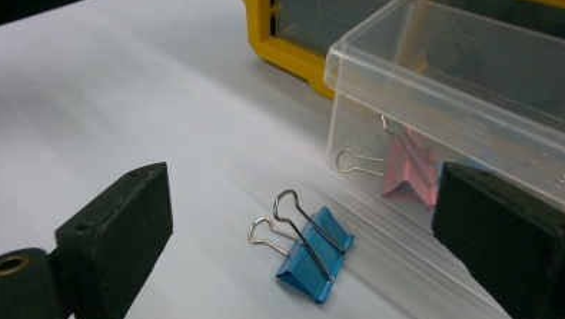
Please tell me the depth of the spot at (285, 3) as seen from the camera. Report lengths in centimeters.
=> ~25.2 cm
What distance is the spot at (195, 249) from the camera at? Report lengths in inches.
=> ~6.9 in
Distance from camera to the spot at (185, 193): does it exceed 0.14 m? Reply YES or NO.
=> YES
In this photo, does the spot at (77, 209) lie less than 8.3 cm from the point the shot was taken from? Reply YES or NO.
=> NO
